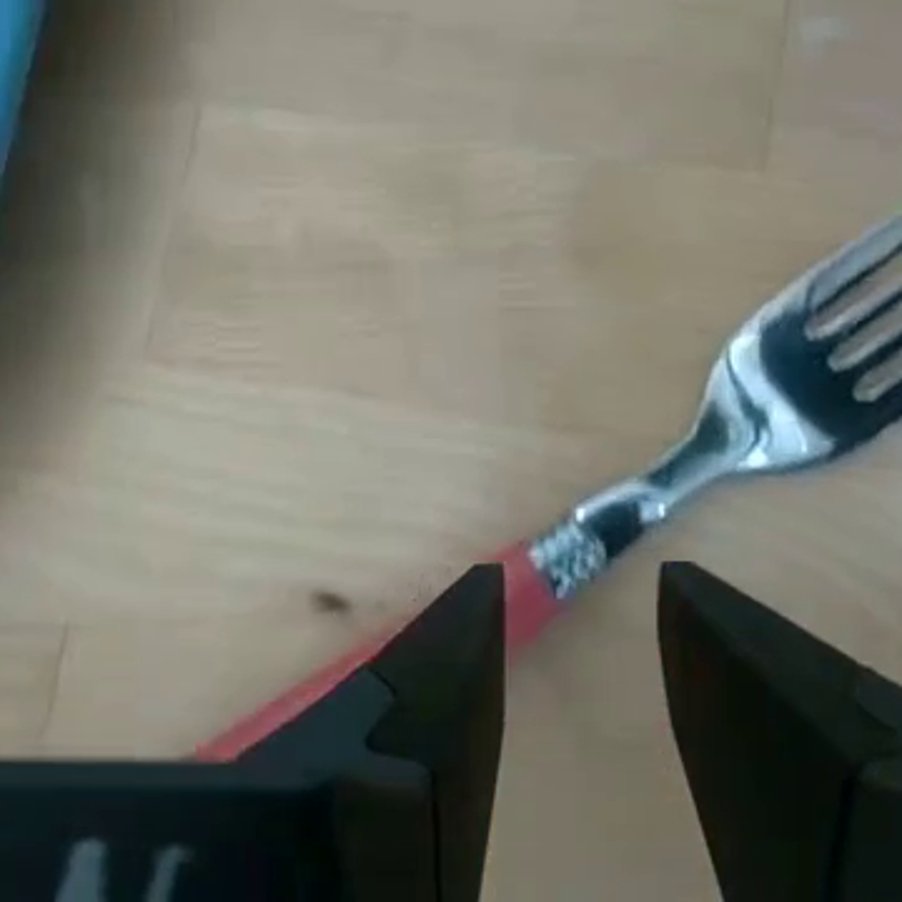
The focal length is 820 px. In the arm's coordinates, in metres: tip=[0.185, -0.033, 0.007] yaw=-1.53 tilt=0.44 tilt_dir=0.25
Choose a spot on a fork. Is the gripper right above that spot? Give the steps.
Fork: at (795, 399)
Spot straight below the gripper: (577, 586)
Error right in the image ≈ 0.033 m
Error up in the image ≈ 0.029 m
Image right, in the arm's axes = (cos(yaw), sin(yaw)) = (cos(-1.53), sin(-1.53)) = (0.041, -0.999)
Image up, in the arm's axes = (-sin(yaw), cos(yaw)) = (0.999, 0.041)
Move = error right × image right + error up × image up = 0.033 × (0.041, -0.999) + 0.029 × (0.999, 0.041) = (0.030, -0.032) m
New position = tip + move = (0.185, -0.033) + (0.030, -0.032) = (0.215, -0.065) m
Distance to move = √(0.030² + (-0.032)²) = 0.044 m
Lined up (within 0.02 m)? 0.044 ≥ 0.02, so no
